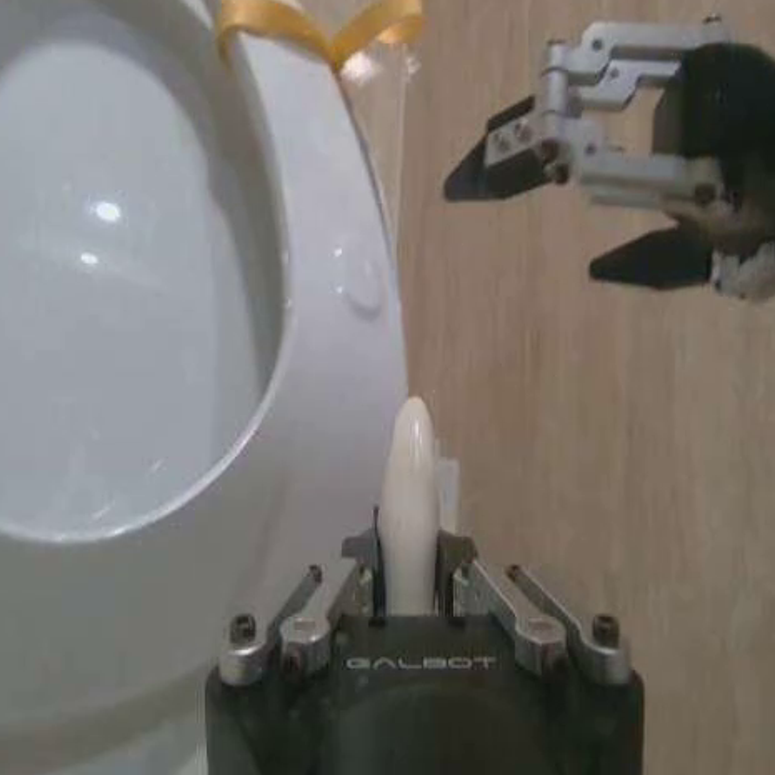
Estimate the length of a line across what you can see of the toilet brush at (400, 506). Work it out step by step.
True size ≈ 2.1 cm
Opposite edges: (379, 506), (439, 506)
Size in the image = 439 - 379 = 60 px
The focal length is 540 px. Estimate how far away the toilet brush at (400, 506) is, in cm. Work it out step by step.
Depth = focal length × true size / size in the image = 540 × 2.1 / 60 = 18.9 cm
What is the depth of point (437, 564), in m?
0.186
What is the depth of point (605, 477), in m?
0.546
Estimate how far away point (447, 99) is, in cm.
83.2
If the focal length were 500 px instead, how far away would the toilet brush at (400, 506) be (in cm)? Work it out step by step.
Depth = focal length × true size / size in the image = 500 × 2.1 / 60 = 17.5 cm
